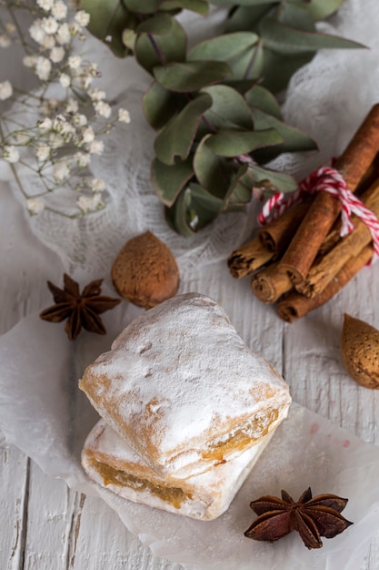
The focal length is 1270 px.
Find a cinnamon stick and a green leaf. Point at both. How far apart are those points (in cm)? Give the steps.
Cinnamon stick: pixel (334, 286), depth ≈ 43.5 cm
Green leaf: pixel (298, 39), depth ≈ 46.0 cm
Offset in the image plane ≈ 9.0 cm
Depth offset = 46.0 − 43.5 = 2.5 cm
Total distance = √(offset in the image plane² + depth offset²) = √(9.0² + 2.5²) = 9.3 cm
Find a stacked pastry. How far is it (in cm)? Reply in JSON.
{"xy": [181, 410], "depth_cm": 37.1}
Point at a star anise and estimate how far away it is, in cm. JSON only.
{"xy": [298, 517], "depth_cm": 38.5}
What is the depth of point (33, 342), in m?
0.424
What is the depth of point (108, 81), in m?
0.475
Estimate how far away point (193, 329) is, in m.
0.387
